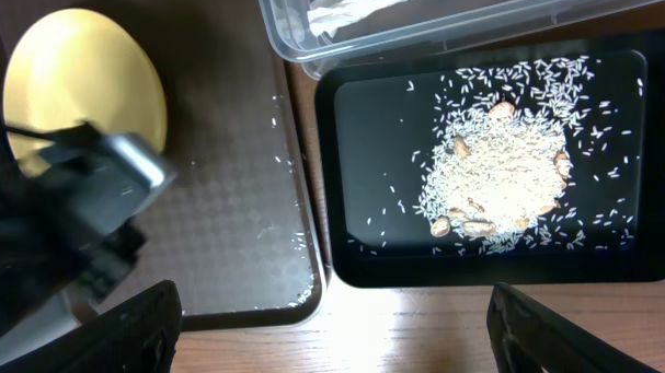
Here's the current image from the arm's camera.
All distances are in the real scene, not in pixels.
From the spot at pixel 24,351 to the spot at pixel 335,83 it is 16.2 in.
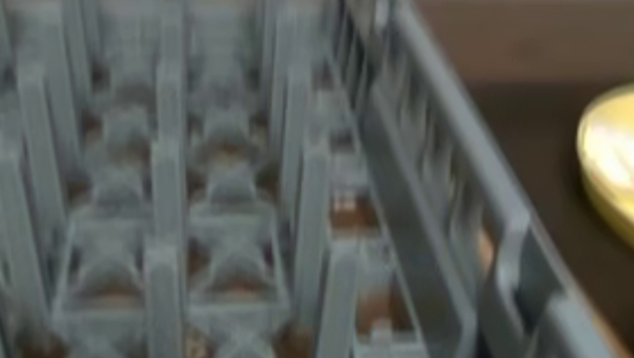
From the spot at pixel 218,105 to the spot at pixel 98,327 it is 6.7 in.
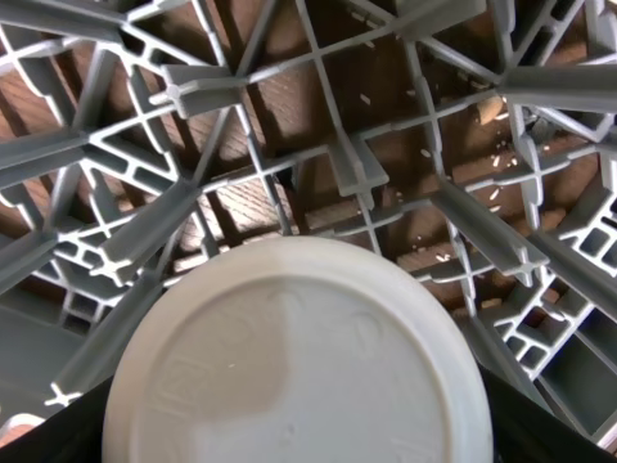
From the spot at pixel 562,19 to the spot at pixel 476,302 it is 5.4 in.
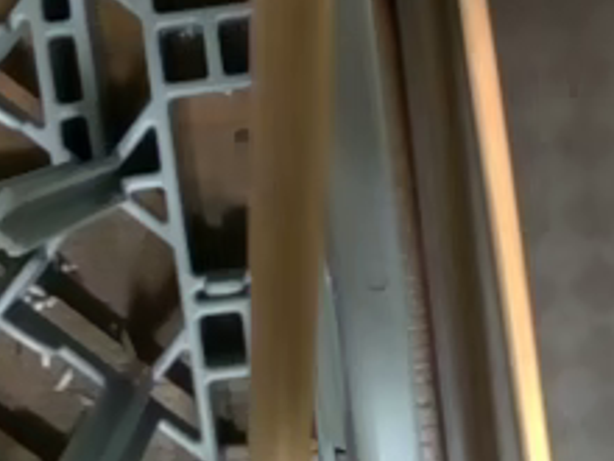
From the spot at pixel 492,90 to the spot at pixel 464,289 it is 1.9 in.
